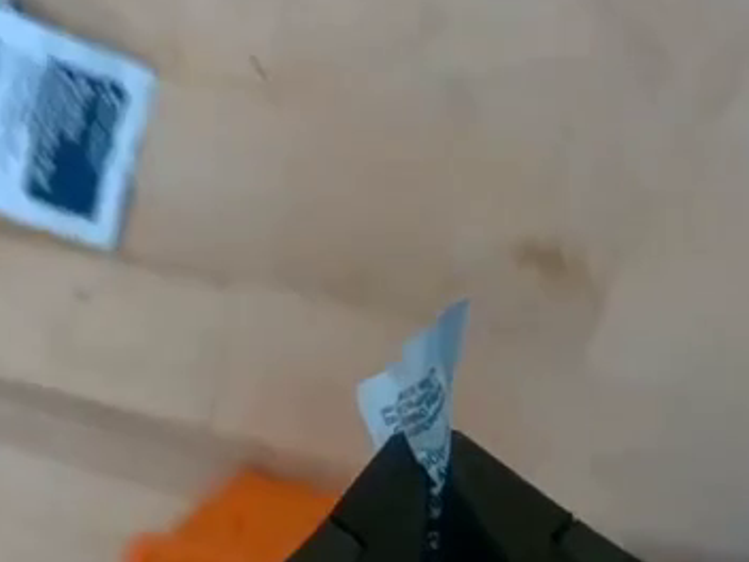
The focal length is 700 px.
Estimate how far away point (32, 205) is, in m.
0.19
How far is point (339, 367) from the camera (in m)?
0.19
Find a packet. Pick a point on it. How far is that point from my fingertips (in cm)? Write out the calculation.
Where the fingertips would meet: pixel (420, 458), depth ≈ 10.9 cm
Packet: pixel (45, 98), depth ≈ 17.7 cm
Ahead = object depth - fingertip depth = 17.7 - 10.9 = 6.8 cm
Right of the fingertips ≈ -8.9 cm
Down from the fingertips ≈ -8.0 cm
Total distance = sqrt(ahead^2 + right^2 + down^2) = sqrt(6.8^2 + (-8.9)^2 + (-8.0)^2) = 13.8 cm
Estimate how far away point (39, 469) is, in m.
0.22
